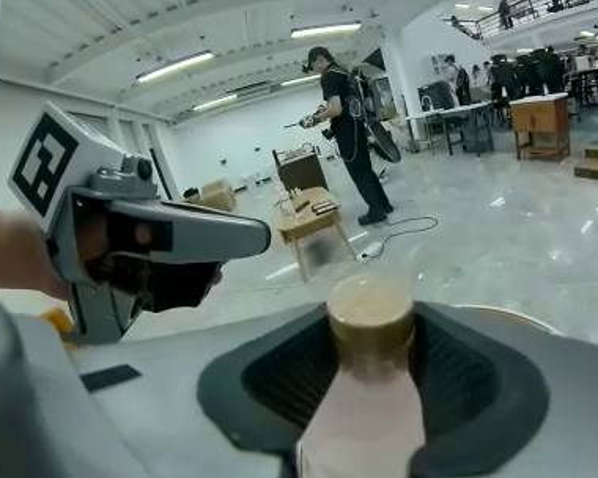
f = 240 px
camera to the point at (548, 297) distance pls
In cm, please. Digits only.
71.9
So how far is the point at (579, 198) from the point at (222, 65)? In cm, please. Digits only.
524.6
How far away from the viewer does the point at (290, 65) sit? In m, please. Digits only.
4.411
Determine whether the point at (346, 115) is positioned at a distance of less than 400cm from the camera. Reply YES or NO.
YES
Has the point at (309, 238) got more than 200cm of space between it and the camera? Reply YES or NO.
YES
